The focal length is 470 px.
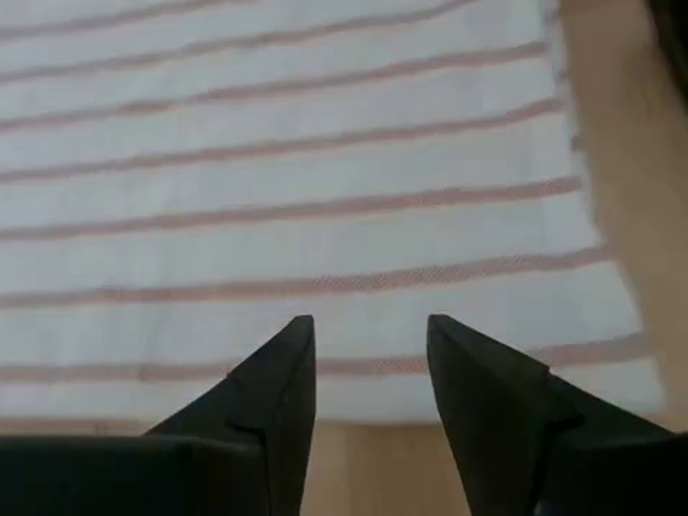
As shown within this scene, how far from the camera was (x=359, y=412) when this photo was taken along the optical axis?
0.507 ft

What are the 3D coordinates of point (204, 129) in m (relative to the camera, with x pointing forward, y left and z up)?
(0.209, 0.064, 0.058)

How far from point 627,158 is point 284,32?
0.16 metres

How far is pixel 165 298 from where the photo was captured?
178 mm

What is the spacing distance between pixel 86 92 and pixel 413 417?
0.22m

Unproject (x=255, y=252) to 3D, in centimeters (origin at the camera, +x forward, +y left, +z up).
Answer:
(18.2, 3.5, 0.2)

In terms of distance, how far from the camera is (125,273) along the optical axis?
0.607ft

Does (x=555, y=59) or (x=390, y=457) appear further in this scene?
(x=555, y=59)

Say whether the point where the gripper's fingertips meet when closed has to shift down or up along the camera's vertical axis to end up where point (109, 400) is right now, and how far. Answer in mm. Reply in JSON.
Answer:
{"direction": "down", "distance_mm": 32}

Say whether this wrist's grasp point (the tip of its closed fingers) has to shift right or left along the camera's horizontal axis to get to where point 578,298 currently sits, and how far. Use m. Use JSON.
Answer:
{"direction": "right", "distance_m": 0.074}

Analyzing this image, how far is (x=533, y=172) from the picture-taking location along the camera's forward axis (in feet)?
0.59

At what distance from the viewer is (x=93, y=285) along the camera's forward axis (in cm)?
18.5

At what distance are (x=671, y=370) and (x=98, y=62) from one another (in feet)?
0.93

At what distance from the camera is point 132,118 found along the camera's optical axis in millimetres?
218

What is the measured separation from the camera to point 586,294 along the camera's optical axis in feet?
0.53

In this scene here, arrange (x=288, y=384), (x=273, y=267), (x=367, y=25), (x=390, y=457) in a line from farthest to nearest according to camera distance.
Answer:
(x=367, y=25)
(x=273, y=267)
(x=390, y=457)
(x=288, y=384)

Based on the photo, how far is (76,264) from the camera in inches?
7.47

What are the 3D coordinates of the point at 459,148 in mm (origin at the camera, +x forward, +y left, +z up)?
(190, -46, 44)

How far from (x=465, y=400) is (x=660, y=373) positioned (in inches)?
4.02

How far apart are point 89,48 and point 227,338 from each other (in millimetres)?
185

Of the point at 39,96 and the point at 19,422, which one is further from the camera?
the point at 39,96

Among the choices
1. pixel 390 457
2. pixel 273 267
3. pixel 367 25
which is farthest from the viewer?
pixel 367 25

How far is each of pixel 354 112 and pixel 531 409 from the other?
6.46 inches

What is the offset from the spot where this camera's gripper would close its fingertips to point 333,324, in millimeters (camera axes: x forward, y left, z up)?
(58, 10, -4)

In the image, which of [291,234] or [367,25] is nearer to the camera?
[291,234]

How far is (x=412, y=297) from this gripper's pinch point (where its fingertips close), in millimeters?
61

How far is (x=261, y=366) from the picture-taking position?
0.08 meters
